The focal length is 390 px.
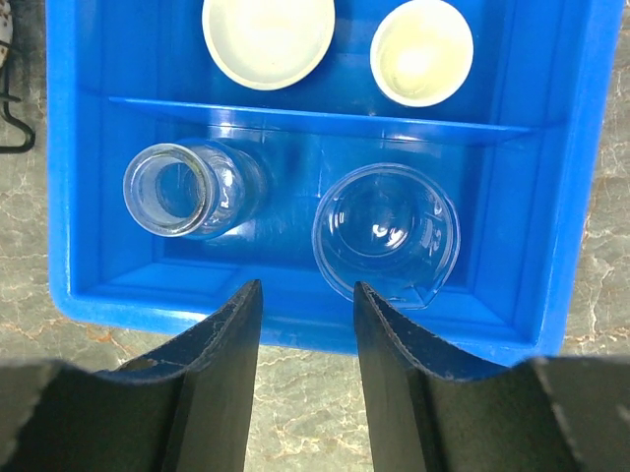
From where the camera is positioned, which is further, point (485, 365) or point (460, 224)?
point (460, 224)

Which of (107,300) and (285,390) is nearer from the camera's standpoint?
(107,300)

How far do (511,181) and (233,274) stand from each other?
14.0cm

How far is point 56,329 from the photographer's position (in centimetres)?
24.8

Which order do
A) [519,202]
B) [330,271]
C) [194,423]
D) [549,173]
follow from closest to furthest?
[194,423] → [549,173] → [519,202] → [330,271]

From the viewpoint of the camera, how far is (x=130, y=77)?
0.174 meters

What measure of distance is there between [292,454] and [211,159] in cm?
19.4

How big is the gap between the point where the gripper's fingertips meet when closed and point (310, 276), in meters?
0.059

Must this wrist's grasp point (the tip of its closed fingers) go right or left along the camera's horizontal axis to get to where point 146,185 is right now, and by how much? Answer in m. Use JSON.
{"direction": "left", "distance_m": 0.066}

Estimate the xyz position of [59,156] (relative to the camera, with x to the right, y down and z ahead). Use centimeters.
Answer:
(-9.7, -3.1, 14.6)

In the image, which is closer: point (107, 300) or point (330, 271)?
point (107, 300)

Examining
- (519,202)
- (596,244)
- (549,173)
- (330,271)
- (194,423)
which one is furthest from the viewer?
(596,244)

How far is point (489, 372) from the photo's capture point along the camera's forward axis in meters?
0.066

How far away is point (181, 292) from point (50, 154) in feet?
0.243

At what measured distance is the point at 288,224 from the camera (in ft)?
0.728

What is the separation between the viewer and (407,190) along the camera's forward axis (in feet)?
0.675

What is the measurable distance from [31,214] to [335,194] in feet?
0.630

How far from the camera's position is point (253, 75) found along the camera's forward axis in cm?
19.6

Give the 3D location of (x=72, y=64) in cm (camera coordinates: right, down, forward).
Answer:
(-9.0, -6.4, 14.2)

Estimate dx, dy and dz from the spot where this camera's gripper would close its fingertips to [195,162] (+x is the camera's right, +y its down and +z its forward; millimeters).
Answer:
(-45, -50, 4)

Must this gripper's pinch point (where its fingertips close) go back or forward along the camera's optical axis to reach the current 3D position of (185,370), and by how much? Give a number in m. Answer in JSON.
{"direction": "back", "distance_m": 0.081}

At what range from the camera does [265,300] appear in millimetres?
173

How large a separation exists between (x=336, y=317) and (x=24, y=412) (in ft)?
0.440

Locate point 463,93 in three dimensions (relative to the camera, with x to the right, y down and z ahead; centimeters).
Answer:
(8.1, -7.7, 20.6)

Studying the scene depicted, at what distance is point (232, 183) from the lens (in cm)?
17.6

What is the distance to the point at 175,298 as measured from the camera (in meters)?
0.160

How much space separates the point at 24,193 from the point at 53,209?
0.120m
